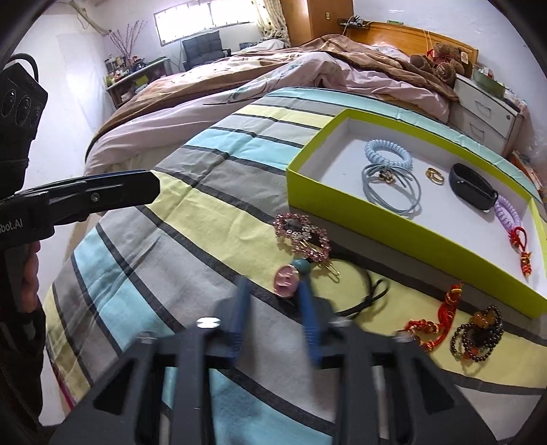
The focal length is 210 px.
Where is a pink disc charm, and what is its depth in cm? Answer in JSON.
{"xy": [285, 280], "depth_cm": 11.4}
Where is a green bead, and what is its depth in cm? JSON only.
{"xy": [303, 266], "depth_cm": 12.6}
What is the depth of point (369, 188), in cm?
16.5
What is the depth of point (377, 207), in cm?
11.2
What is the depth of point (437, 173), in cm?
16.7
